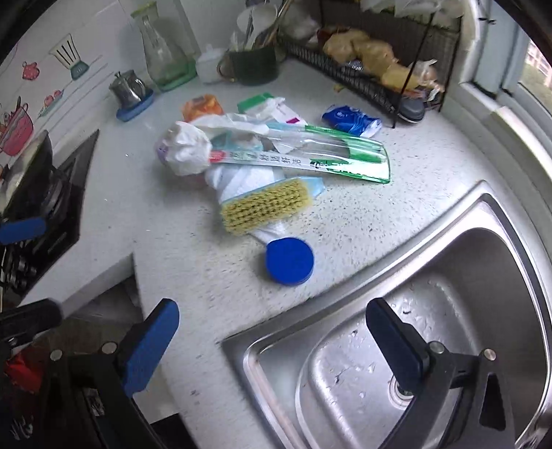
Which would the camera see as farther away: the spot at pixel (x=285, y=386) or the spot at pixel (x=158, y=121)?
spot at pixel (x=158, y=121)

Estimate how far from the lens the spot at pixel (x=286, y=339) is. (Unit: cm) Digits only.
17.9

Which object lies further away from the lens, the spot at pixel (x=394, y=320) or the spot at pixel (x=239, y=392)?
spot at pixel (x=239, y=392)

Say the depth of the spot at pixel (x=421, y=262). (Unit: cm) Digits only.
18.9

i need the depth for the spot at pixel (x=207, y=101)
(Unit: cm) Digits only.
27.8

Calculate the distance from the spot at pixel (x=285, y=386) to the spot at pixel (x=421, y=262). (Unit: cm) Digits only.
18.3

